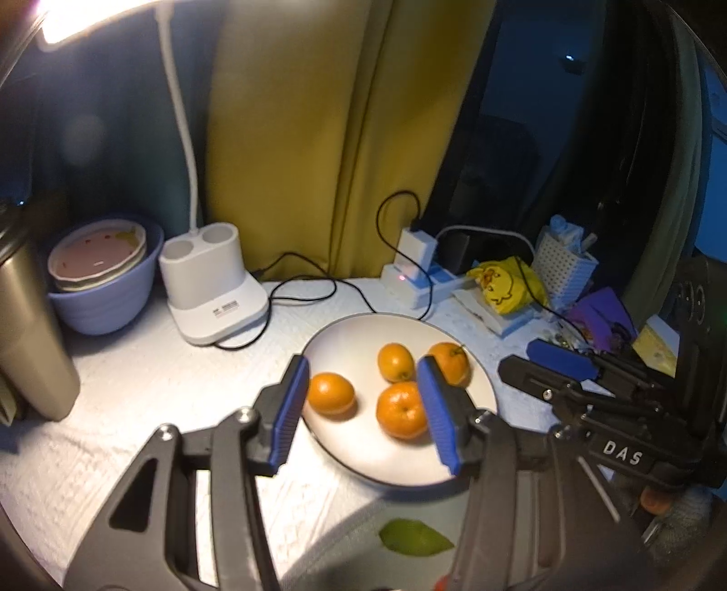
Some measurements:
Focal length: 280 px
**Question:** What is the Euclidean distance between pixel (212, 409) and pixel (238, 395)? Report lengths in m. Digits only.
**Answer:** 0.026

**Question:** Tell me if pixel (233, 428) is beyond 0.12 m from the camera. True or false?
**Answer:** false

**Question:** Looking at this photo, what's the depth of pixel (563, 260)? Report lengths in m. Digits only.
**Answer:** 0.387

**Question:** does pixel (238, 395) sit closer to the lens than pixel (272, 210) does
True or false?
**Answer:** true

**Question:** how far away is pixel (212, 409) from the camera in this shot
Report lengths in m. Digits only.
**Answer:** 0.186

**Question:** Would you say pixel (227, 370) or pixel (293, 192) is farther from the camera?
**Answer:** pixel (293, 192)

**Question:** Give the 3D distance separating pixel (233, 428) and pixel (563, 260). Report lengths in m. Digits only.
**Answer:** 0.510

